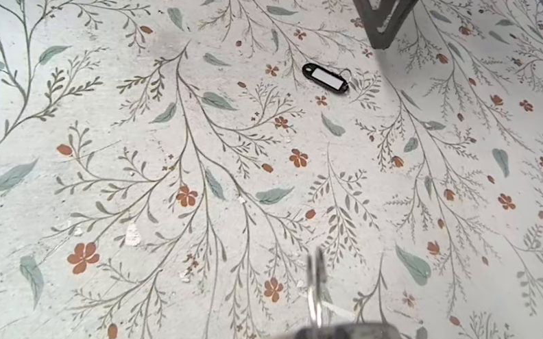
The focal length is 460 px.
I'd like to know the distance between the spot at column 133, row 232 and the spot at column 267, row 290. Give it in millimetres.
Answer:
Around 97 mm.
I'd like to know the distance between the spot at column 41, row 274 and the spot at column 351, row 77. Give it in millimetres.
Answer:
Around 299 mm.
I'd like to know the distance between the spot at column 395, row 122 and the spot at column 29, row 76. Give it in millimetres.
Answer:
Around 312 mm.
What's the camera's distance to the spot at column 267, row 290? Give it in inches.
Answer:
Its depth is about 13.1 in.
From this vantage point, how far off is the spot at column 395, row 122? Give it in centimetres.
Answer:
Roughly 43.6 cm.
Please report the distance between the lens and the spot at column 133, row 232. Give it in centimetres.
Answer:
Approximately 33.3 cm.
